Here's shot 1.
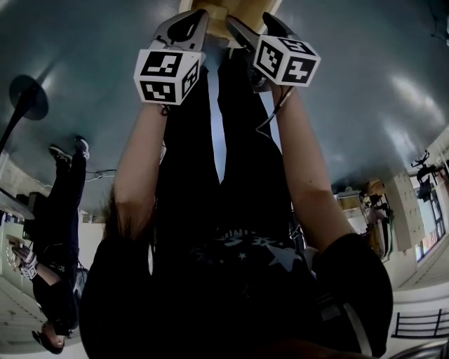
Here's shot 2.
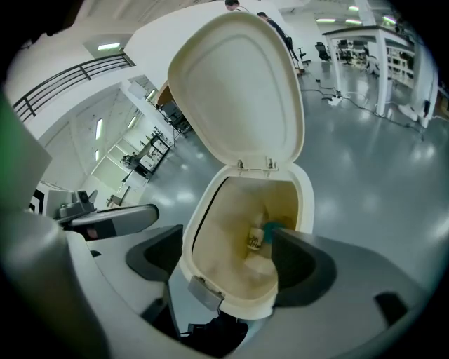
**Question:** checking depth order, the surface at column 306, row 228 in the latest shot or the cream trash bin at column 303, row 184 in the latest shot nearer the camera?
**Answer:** The surface at column 306, row 228 in the latest shot.

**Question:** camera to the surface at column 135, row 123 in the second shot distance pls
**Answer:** 512.6 cm.

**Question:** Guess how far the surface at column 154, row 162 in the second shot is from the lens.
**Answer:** 251.1 cm.

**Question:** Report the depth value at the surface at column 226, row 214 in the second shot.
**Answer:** 27.9 cm.

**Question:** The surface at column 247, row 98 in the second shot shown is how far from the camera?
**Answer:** 12.6 cm.

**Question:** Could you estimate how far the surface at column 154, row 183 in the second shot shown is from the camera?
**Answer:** 176.1 cm.

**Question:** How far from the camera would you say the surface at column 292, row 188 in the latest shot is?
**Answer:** 18.3 cm.

